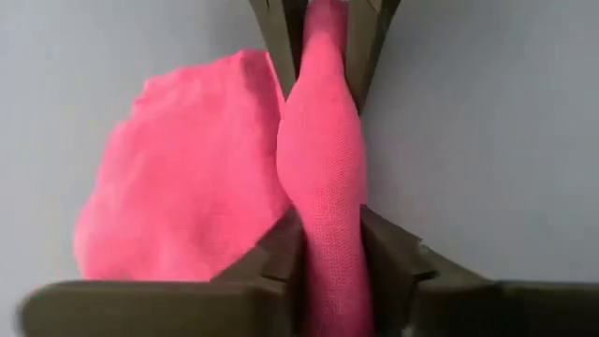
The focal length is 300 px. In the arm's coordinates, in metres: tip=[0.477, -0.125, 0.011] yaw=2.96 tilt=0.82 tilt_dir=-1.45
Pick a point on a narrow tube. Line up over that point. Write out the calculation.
Narrow tube: at (323, 159)
Going straight down, the gripper lands at: (330, 225)
Gap right in the image ≈ 0.004 m
Gap up in the image ≈ 0.014 m
Image right, in the arm's axes = (cos(yaw), sin(yaw)) = (cos(2.96), sin(2.96)) = (-0.984, 0.181)
Image up, in the arm's axes = (-sin(yaw), cos(yaw)) = (-0.181, -0.984)
Move = gap right × image right + gap up × image up = 0.004 × (-0.984, 0.181) + 0.014 × (-0.181, -0.984) = (-0.006, -0.013) m
Target = tip + move = (0.477, -0.125) + (-0.006, -0.013) = (0.471, -0.138) m
Length of the move = √((-0.006)² + (-0.013)²) = 0.014 m
Lined up before the move (within 0.02 m)? 0.014 < 0.02, so yes
